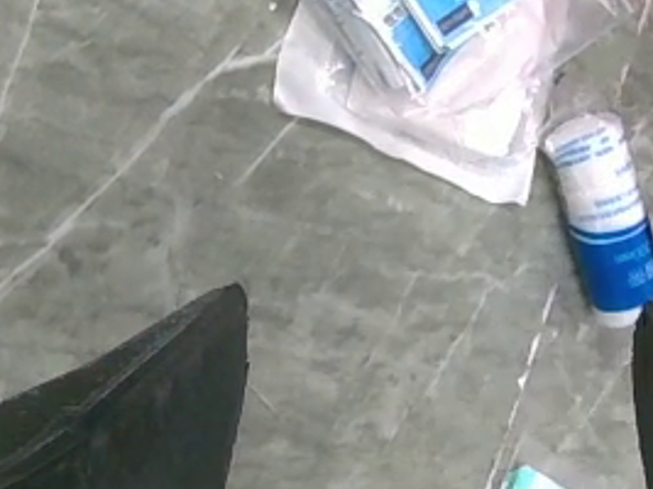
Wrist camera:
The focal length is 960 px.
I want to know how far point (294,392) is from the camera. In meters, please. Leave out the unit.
0.320
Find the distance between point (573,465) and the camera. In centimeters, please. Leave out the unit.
38.8
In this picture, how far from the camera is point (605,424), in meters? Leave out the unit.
0.397
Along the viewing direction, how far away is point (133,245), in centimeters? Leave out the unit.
29.1
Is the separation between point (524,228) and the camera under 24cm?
no
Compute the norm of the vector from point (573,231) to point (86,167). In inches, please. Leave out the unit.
7.3
